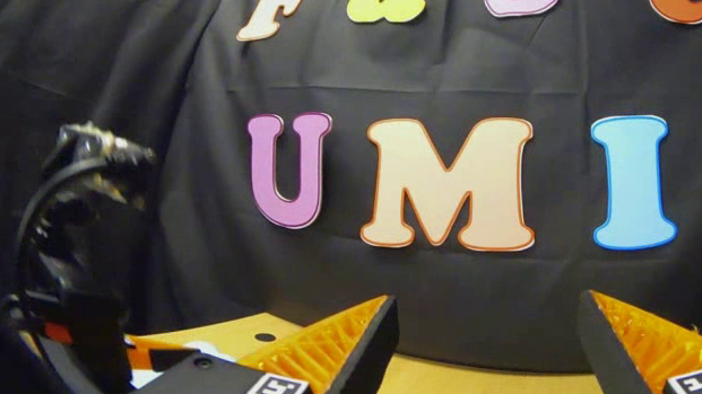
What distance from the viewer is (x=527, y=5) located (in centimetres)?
65.0

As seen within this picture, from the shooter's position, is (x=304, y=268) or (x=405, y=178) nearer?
(x=405, y=178)

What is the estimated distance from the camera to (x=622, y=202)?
1.760 feet

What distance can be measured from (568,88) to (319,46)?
65.2 cm

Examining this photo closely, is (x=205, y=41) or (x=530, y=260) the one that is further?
(x=205, y=41)

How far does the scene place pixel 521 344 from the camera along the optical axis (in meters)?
0.642

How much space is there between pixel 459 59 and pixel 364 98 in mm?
245

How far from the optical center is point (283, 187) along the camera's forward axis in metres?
0.898

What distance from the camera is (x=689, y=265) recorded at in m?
0.458

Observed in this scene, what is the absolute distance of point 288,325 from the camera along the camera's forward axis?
0.967 metres

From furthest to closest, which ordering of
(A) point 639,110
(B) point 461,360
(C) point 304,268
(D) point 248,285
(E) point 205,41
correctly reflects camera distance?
1. (E) point 205,41
2. (D) point 248,285
3. (C) point 304,268
4. (B) point 461,360
5. (A) point 639,110

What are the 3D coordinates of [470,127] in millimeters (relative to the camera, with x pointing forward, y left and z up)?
(708, -248, 166)

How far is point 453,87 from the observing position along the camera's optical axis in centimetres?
73.4

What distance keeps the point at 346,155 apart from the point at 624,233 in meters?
0.619

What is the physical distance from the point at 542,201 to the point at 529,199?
25 millimetres

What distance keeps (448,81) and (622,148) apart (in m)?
0.416

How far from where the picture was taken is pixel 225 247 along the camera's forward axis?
103.9 centimetres

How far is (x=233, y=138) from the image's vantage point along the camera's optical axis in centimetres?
101.3

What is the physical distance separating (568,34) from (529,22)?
0.100m

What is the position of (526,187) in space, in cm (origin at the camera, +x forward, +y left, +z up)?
(64.2, -33.8, 1.4)

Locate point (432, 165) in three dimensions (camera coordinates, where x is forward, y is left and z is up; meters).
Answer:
(0.735, -0.170, 0.075)

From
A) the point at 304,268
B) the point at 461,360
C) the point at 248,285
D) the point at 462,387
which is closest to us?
the point at 462,387

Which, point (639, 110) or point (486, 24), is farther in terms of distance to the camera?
point (486, 24)
